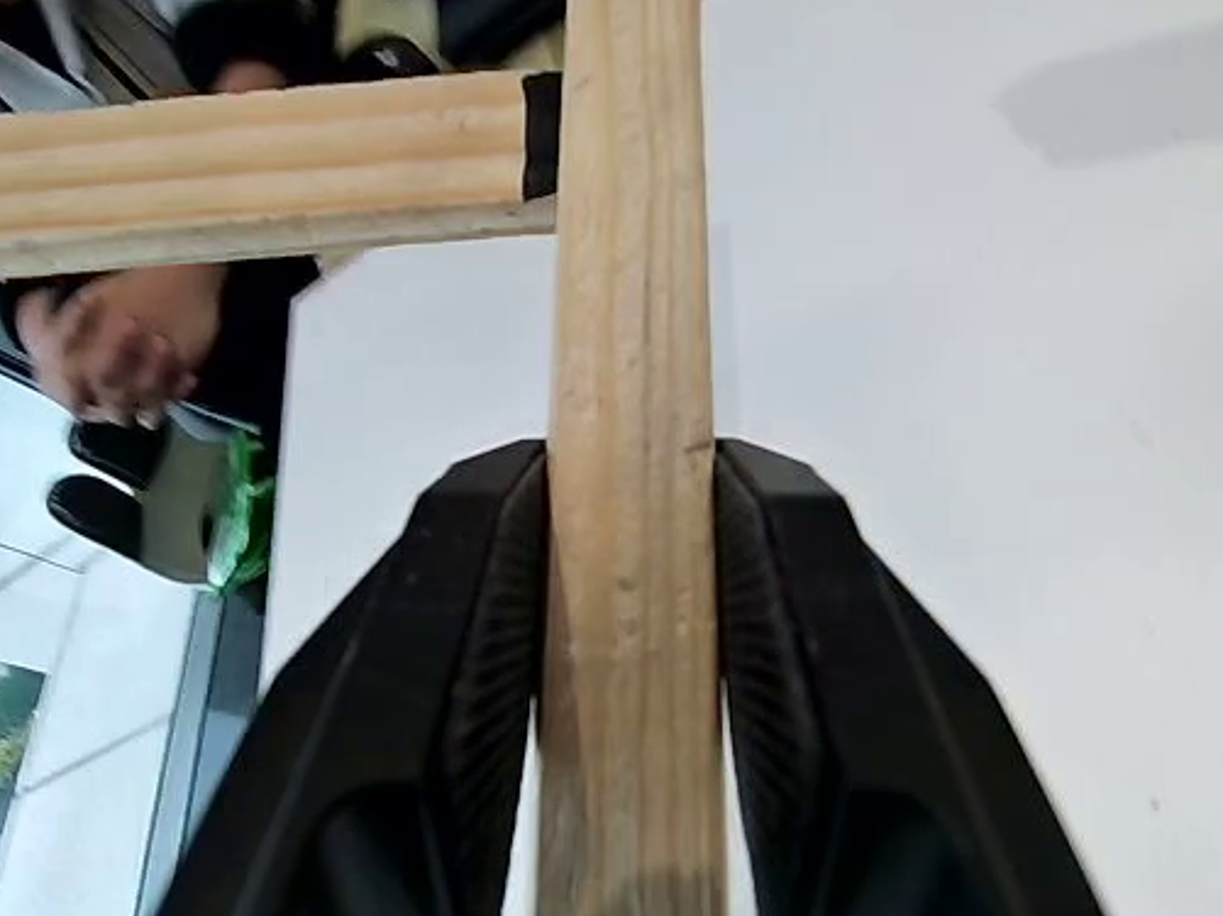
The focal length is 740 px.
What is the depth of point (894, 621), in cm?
6.3
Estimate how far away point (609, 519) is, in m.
0.088
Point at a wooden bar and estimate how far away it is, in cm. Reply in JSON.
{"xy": [628, 707], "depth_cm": 8.2}
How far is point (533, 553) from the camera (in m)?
0.085
